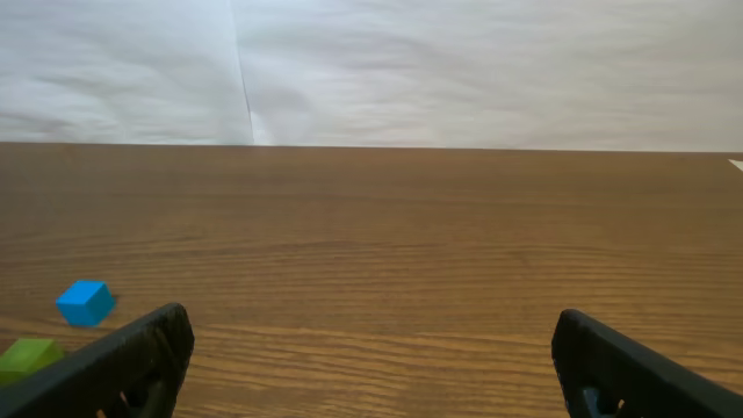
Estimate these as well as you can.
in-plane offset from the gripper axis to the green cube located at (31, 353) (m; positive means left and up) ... [0.242, -0.141]
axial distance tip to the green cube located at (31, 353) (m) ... 0.111
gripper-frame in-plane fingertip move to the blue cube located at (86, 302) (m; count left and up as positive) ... [0.237, -0.139]
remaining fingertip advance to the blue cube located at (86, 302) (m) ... 0.161
